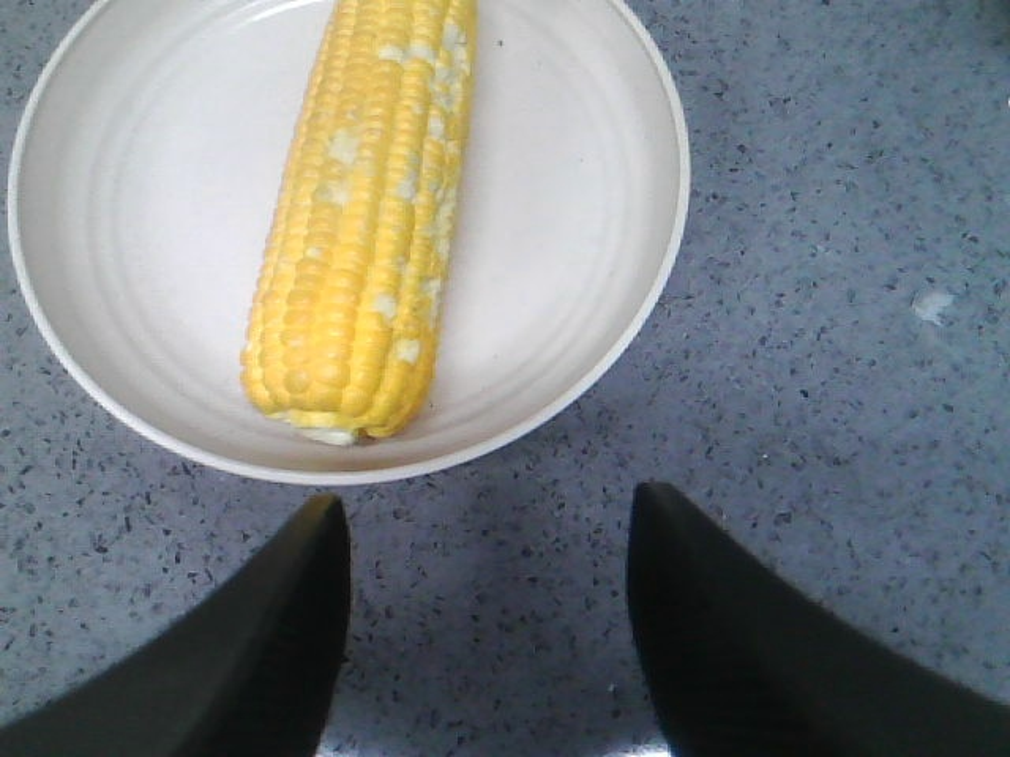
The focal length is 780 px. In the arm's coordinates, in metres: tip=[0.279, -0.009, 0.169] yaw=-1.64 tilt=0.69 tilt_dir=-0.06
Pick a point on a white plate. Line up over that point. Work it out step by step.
White plate: at (155, 133)
Spot straight below the gripper: (480, 561)
Error right in the picture ≈ -0.103 m
Error up in the picture ≈ 0.130 m
Picture right, in the arm's axes = (cos(yaw), sin(yaw)) = (cos(-1.64), sin(-1.64)) = (-0.069, -0.998)
Picture up, in the arm's axes = (-sin(yaw), cos(yaw)) = (0.998, -0.069)
Move = error right * picture right + error up * picture up = -0.103 * (-0.069, -0.998) + 0.130 * (0.998, -0.069) = (0.137, 0.094) m
New position = tip + move = (0.279, -0.009) + (0.137, 0.094) = (0.416, 0.085) m
Length of the move = sqrt(0.137^2 + 0.094^2) = 0.166 m
Lined up before moving (within 0.02 m)? 0.166 >= 0.02, so no
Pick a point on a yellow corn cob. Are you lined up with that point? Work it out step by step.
Yellow corn cob: at (341, 339)
Spot straight below the gripper: (480, 561)
Error right in the picture ≈ -0.033 m
Error up in the picture ≈ 0.048 m
Picture right, in the arm's axes = (cos(yaw), sin(yaw)) = (cos(-1.64), sin(-1.64)) = (-0.069, -0.998)
Picture up, in the arm's axes = (-sin(yaw), cos(yaw)) = (0.998, -0.069)
Move = error right * picture right + error up * picture up = -0.033 * (-0.069, -0.998) + 0.048 * (0.998, -0.069) = (0.050, 0.030) m
New position = tip + move = (0.279, -0.009) + (0.050, 0.030) = (0.329, 0.021) m
Length of the move = sqrt(0.050^2 + 0.030^2) = 0.058 m
Lined up (within 0.02 m)? 0.058 >= 0.02, so no
